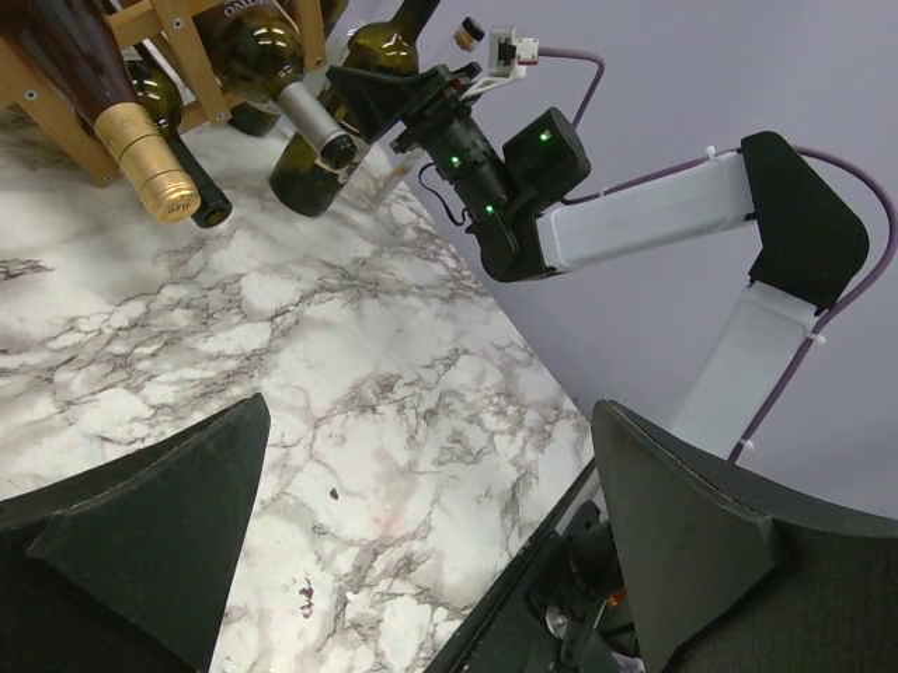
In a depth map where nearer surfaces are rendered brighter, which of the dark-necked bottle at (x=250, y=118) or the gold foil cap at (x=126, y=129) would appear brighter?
The gold foil cap
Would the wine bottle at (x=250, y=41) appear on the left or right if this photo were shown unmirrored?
Left
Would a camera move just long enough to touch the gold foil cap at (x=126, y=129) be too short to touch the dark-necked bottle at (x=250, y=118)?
Yes
